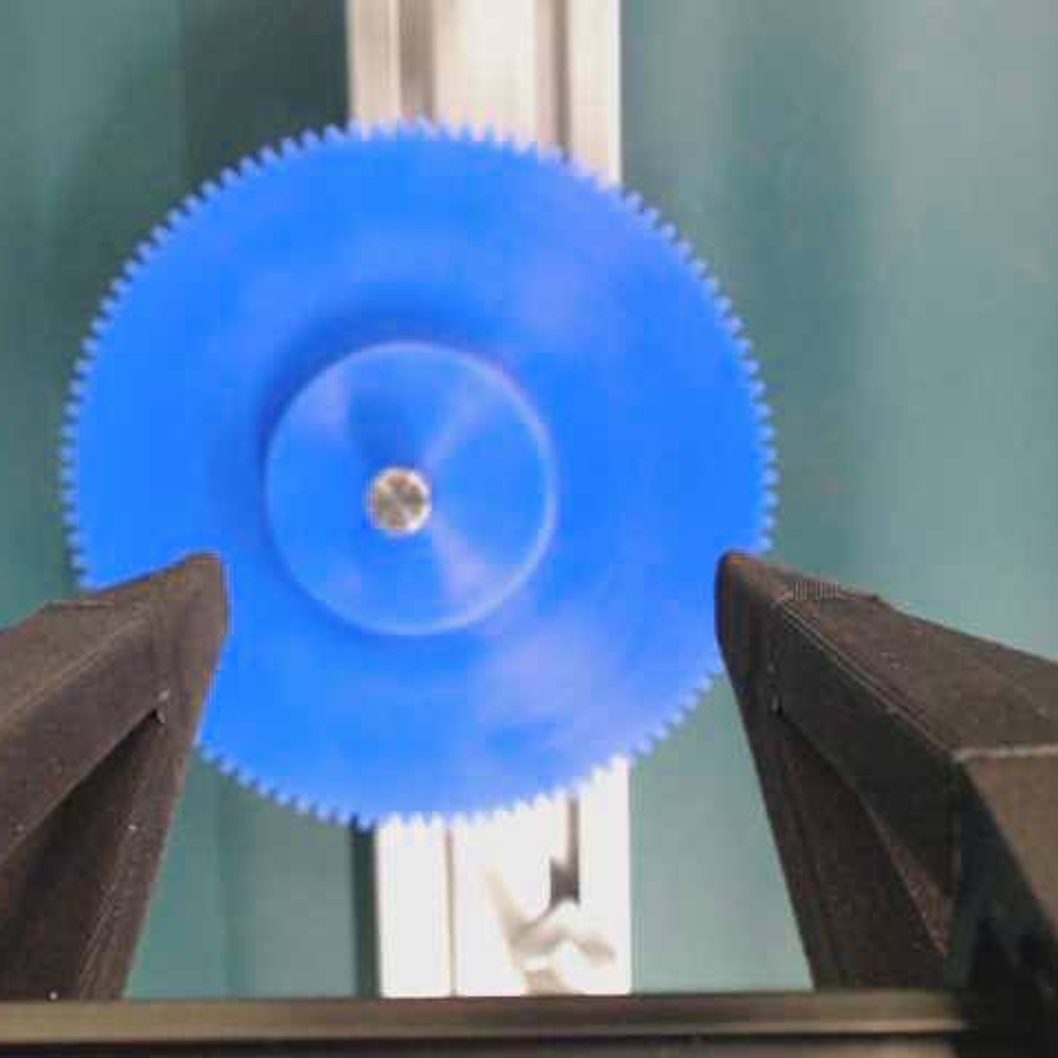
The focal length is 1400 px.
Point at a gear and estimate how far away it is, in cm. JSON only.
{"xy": [413, 373], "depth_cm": 28.3}
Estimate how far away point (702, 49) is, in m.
0.326
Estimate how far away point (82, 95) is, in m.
0.335
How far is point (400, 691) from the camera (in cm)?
29.7
